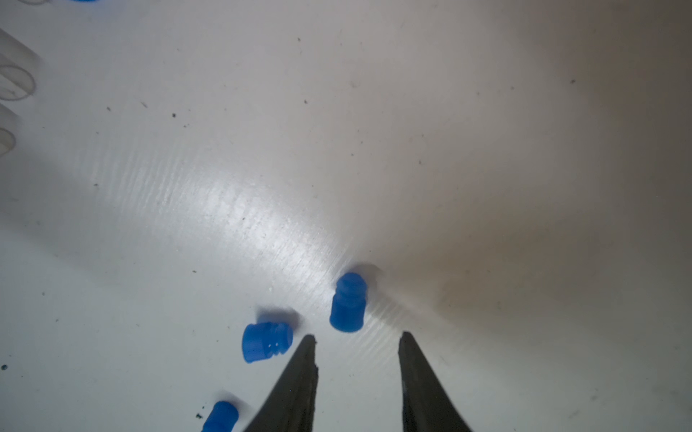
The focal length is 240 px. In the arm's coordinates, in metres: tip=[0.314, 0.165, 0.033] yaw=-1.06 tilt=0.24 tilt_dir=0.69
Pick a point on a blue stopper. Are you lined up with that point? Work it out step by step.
Blue stopper: at (349, 300)
Going straight down, the gripper lands at: (354, 331)
Gap right in the image ~ -0.003 m
Gap up in the image ~ 0.012 m
Image right, in the arm's axes = (cos(yaw), sin(yaw)) = (cos(-1.06), sin(-1.06)) = (0.489, -0.872)
Image up, in the arm's axes = (-sin(yaw), cos(yaw)) = (0.872, 0.489)
Move = gap right * image right + gap up * image up = -0.003 * (0.489, -0.872) + 0.012 * (0.872, 0.489) = (0.009, 0.008) m
Goal = tip + move = (0.314, 0.165) + (0.009, 0.008) = (0.323, 0.173) m
Distance to move = sqrt(0.009**2 + 0.008**2) = 0.012 m
Lined up (within 0.02 m)? 0.012 < 0.02, so yes
